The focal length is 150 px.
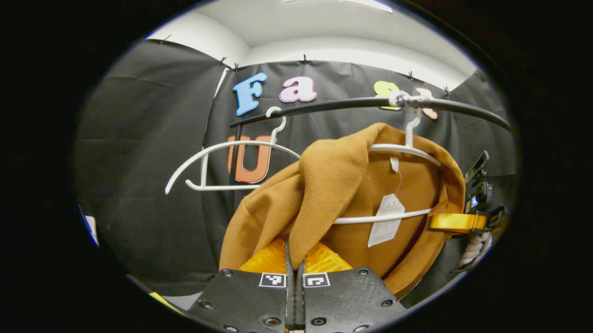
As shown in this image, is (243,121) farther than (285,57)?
No

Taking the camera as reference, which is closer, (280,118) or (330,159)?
(330,159)

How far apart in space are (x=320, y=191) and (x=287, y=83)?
86.6cm

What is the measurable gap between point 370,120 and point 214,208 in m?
1.064

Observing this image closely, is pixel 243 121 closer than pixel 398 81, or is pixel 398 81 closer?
pixel 243 121

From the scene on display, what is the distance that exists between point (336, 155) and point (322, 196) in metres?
0.037

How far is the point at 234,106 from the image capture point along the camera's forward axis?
2.588 ft

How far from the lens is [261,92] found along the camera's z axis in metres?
0.749

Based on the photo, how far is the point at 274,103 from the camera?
73.7 cm

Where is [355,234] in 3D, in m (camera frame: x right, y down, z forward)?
(0.065, 0.085, 0.150)

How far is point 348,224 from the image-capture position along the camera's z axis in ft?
0.495

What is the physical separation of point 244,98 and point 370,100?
82.1 centimetres

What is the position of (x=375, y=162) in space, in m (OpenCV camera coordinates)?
(0.087, -0.009, 0.155)

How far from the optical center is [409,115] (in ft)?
2.000

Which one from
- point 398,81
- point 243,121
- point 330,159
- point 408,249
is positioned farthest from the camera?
point 398,81

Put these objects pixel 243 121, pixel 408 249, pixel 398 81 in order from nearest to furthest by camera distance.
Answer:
pixel 408 249 < pixel 243 121 < pixel 398 81

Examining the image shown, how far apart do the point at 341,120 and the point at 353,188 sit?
65.4 cm

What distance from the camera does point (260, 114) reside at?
0.747m

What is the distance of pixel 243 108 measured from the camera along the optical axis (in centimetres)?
76.4

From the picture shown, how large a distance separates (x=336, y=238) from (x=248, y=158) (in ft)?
2.272

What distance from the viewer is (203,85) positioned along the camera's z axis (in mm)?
652

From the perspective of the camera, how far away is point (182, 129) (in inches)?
24.08

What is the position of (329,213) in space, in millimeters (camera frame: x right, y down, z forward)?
(21, 36, 102)
